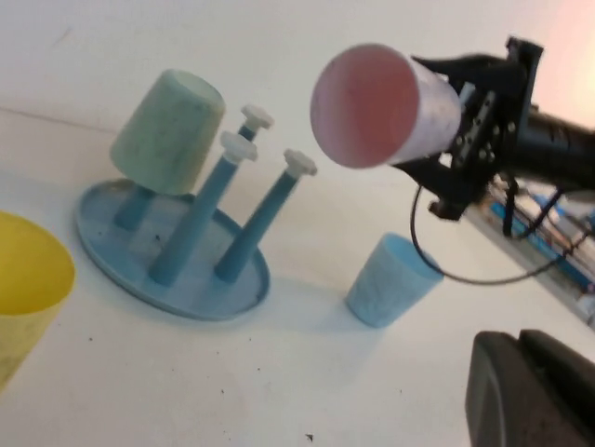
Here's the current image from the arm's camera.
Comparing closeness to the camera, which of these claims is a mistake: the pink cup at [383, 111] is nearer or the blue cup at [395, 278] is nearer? the blue cup is nearer
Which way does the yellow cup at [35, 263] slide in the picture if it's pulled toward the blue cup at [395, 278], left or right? right
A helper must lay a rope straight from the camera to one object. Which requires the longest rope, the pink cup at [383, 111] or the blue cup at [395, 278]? the blue cup
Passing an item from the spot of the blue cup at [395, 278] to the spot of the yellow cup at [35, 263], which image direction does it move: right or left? left
